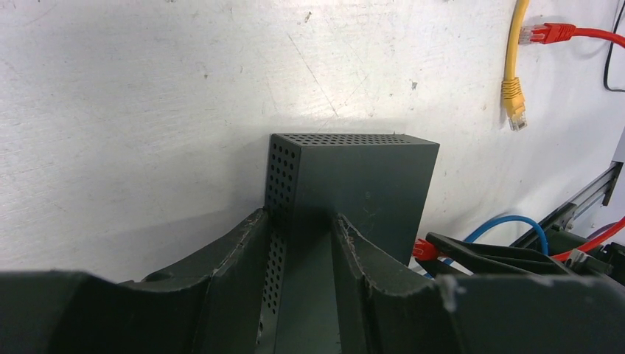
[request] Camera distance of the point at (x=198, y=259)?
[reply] 3 in
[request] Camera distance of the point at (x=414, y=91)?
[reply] 8 in
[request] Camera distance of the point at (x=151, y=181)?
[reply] 5 in
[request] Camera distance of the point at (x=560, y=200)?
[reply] 18 in
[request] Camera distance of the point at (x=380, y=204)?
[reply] 7 in
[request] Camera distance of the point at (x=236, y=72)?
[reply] 5 in
